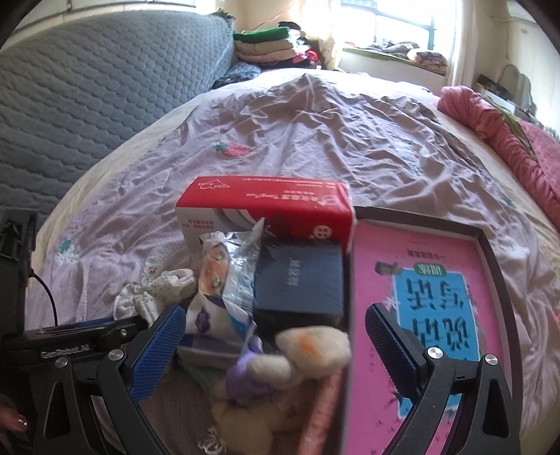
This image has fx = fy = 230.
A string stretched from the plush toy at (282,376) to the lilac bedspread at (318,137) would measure 460 mm.
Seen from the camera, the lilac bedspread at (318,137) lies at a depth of 466 mm.
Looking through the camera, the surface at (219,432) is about 110 mm away.
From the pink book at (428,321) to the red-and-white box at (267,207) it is 207 mm.
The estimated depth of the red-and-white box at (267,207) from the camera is 205 mm.
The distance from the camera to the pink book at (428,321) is 188 mm.
